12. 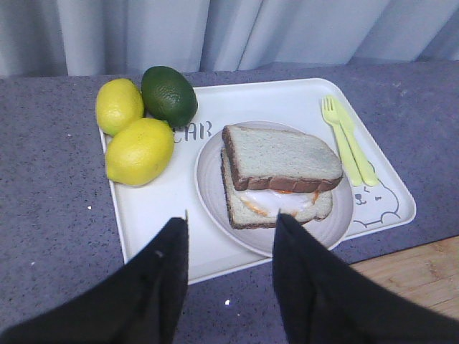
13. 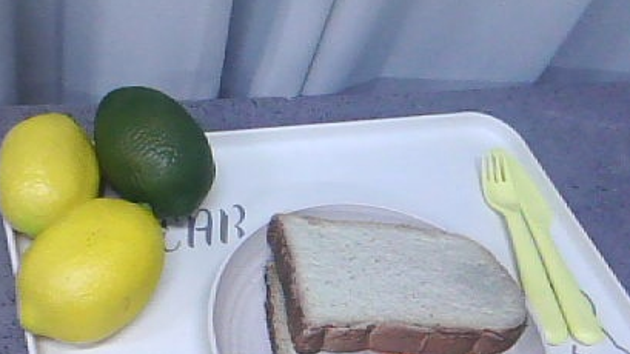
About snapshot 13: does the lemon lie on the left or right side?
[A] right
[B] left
[B]
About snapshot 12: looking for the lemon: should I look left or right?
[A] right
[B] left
[B]
